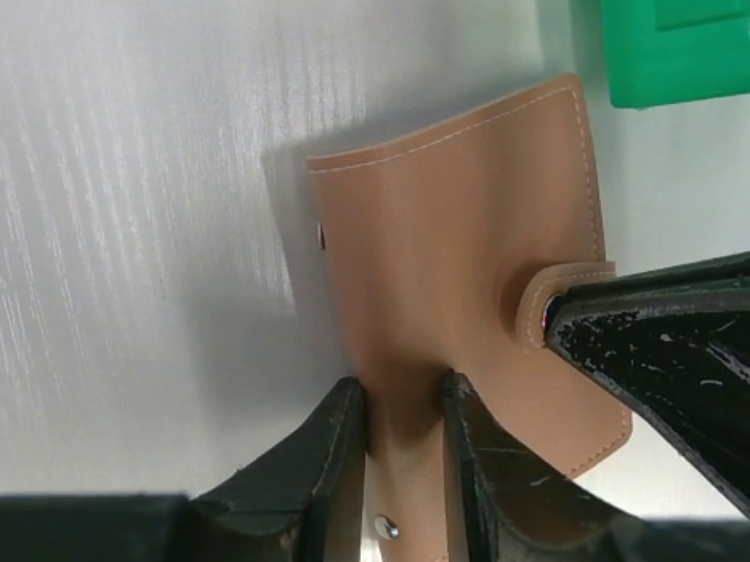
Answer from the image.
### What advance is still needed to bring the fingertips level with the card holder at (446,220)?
0.022m

